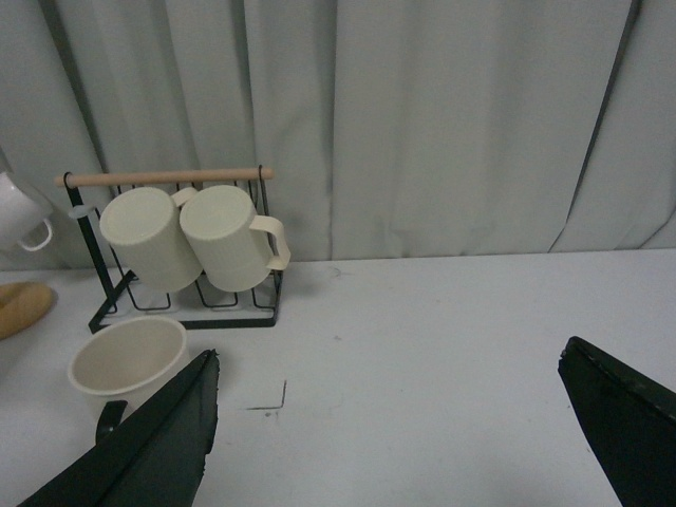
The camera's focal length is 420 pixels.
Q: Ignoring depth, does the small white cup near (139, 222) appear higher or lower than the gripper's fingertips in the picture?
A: higher
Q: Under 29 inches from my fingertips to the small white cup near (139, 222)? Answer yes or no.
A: yes
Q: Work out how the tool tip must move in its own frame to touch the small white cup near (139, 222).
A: left by 8.1 inches, down by 4.2 inches, forward by 11.8 inches
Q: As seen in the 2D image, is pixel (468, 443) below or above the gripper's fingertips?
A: below
